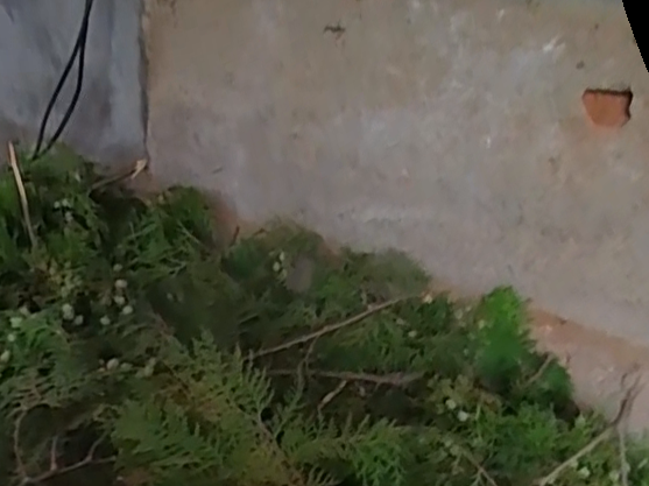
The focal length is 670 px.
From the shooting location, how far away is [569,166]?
0.925 meters

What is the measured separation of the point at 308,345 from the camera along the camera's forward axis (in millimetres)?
847

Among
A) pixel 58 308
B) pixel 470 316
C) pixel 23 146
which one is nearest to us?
pixel 58 308

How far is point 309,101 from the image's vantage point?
3.724 ft

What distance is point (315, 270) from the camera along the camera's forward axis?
1.092m

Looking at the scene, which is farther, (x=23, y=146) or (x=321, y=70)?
(x=23, y=146)

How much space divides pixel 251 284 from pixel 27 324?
33.6 cm

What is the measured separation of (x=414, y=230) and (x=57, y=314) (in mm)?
538

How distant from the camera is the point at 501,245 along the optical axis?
1.010 meters

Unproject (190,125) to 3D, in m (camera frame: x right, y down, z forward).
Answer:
(-0.243, -0.213, 1.219)

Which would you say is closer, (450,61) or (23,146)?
(450,61)

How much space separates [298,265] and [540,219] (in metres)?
0.380

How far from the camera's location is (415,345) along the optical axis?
0.964 meters

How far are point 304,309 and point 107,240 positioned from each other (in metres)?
0.315

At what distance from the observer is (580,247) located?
3.076 ft

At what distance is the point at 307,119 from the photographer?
1.160 metres

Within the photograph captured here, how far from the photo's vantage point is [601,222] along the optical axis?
923 millimetres

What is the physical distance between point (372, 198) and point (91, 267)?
0.449 meters

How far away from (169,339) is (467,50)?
0.575 meters

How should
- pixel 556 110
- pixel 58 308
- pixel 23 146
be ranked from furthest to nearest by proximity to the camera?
1. pixel 23 146
2. pixel 556 110
3. pixel 58 308

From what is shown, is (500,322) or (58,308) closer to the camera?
(58,308)

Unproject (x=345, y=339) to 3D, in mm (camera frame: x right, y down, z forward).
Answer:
(27, 124, 862)

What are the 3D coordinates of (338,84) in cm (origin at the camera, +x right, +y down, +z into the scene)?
(2.2, -25.2, 107.0)
